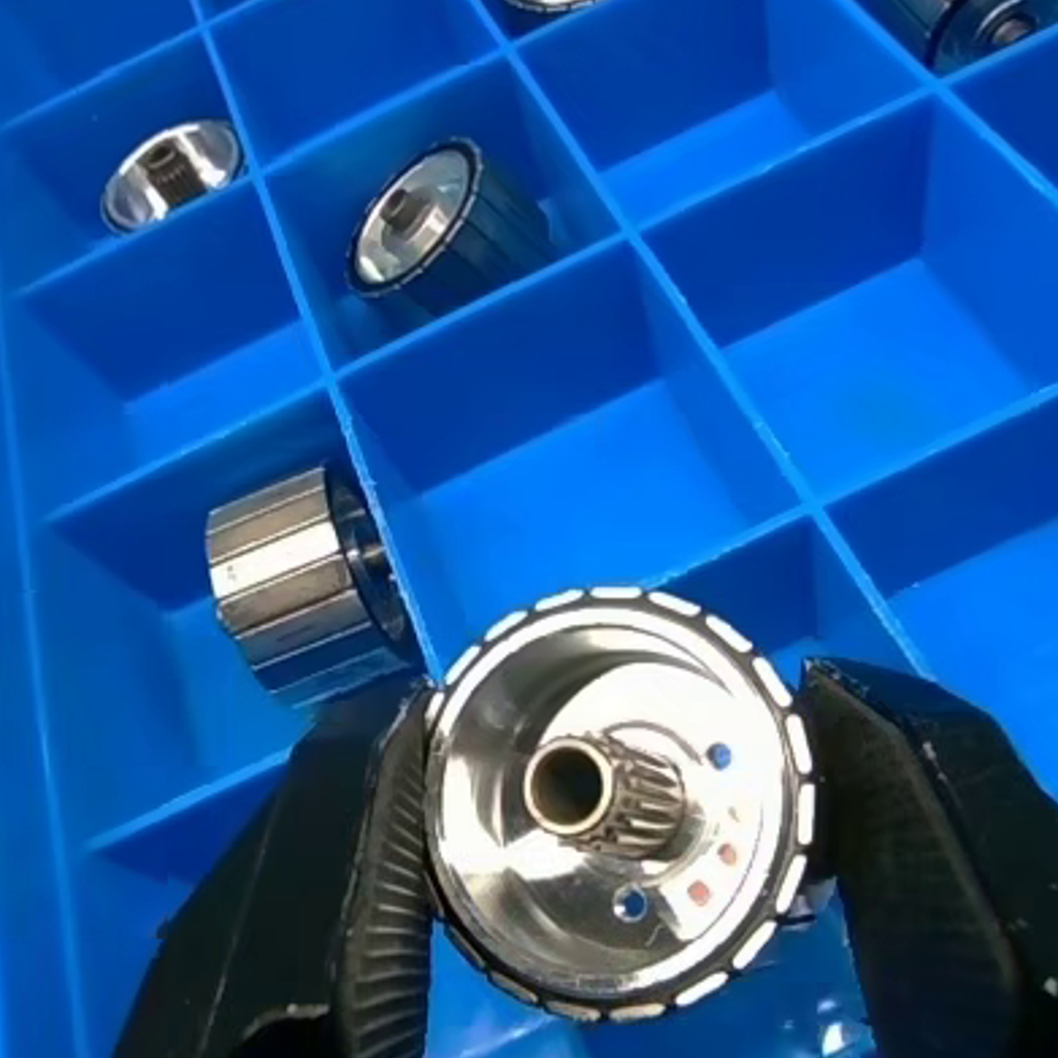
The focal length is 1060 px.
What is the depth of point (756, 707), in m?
0.099
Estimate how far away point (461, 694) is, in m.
0.105
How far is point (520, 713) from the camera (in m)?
0.106
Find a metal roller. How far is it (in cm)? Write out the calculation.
Pixel: (618, 777)
Edge pixels: (621, 588), (621, 1018)
Size in pixels = 1018 - 588 = 430 px
Actual size ≈ 3.9 cm
Distance = focal length × actual size / size in pixels = 1060 × 3.9 / 430 = 9.6 cm
